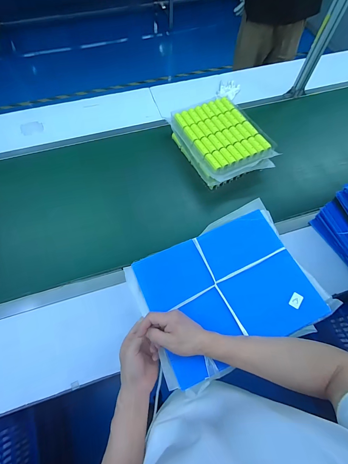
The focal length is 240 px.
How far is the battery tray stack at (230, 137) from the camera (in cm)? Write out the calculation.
Edges: (169, 120), (278, 154)
Real size ≈ 46.8 cm
Apparent size = √((278 − 169)² + (154 − 120)²) = 114 px
Distance from the camera = focal length × real size / apparent size = 240 × 46.8 / 114 = 98.5 cm
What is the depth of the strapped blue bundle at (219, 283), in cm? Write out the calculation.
Edges: (168, 389), (341, 303)
Real size ≈ 43.5 cm
Apparent size = √((341 − 168)² + (389 − 303)²) = 193 px
Distance from the camera = focal length × real size / apparent size = 240 × 43.5 / 193 = 54.1 cm
